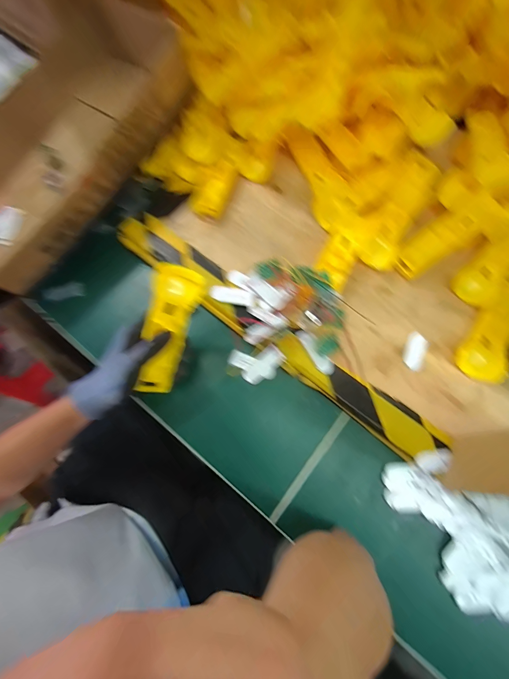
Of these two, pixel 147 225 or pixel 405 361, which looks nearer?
pixel 405 361

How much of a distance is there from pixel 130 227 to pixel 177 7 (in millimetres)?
567

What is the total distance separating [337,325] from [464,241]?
0.716ft

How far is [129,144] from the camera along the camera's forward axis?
0.402 meters

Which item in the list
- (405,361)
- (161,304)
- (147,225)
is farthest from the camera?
(147,225)

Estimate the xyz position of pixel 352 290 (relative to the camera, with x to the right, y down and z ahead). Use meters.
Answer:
(0.133, -0.067, 0.401)

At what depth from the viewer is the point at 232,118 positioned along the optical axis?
470 millimetres

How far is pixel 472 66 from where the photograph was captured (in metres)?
0.480

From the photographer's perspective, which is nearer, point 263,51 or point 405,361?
point 405,361

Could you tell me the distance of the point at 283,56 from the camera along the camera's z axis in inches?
18.19

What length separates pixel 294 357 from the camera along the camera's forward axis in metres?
0.389

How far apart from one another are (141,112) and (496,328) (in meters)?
0.540

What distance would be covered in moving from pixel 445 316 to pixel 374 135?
0.279m

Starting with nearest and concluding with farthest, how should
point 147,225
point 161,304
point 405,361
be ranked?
point 161,304 → point 405,361 → point 147,225

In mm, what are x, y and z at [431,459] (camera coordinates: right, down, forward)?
(208, 141, 345)

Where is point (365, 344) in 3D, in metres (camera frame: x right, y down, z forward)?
(0.148, 0.006, 0.392)

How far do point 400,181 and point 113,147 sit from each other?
0.393 m

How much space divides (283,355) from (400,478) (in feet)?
0.660

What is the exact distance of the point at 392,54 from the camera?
1.395 feet

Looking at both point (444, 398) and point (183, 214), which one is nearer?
point (444, 398)

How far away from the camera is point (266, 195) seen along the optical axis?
469 millimetres

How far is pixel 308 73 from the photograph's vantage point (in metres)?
0.444

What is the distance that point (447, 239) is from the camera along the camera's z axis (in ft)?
1.351
